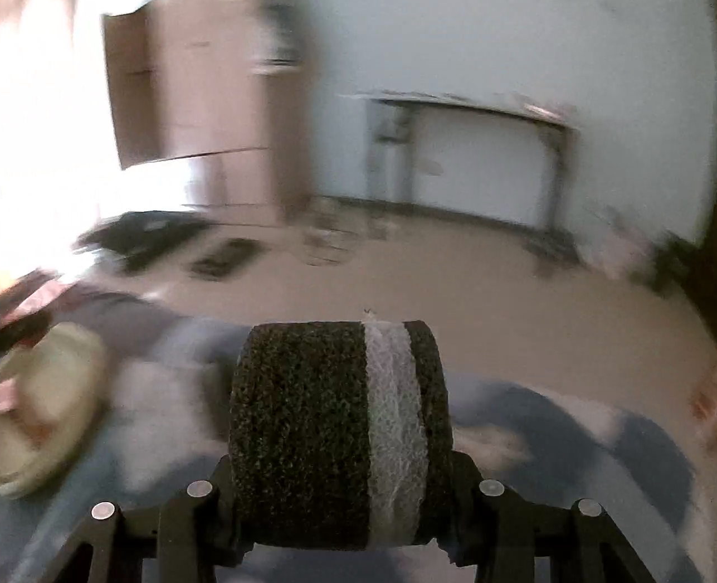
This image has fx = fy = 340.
Depth-wise, the point at (107,484) exceeds the point at (224,516) by 16.8 cm.
The point at (269,418) lies at roughly 7.4 cm from the camera.
Taking depth into account, the point at (224,516) and the point at (269,418) are 2.8 cm apart.
The point at (63,301) is at a depth of 48.6 cm.
Going straight from the point at (76,309) to the point at (299,257) covers 111.7 cm.
The image puts the point at (76,309) at a depth of 46.2 cm.
In the real scene, the point at (236,81) and the point at (63,301) are separated by 142.6 cm, point to point.
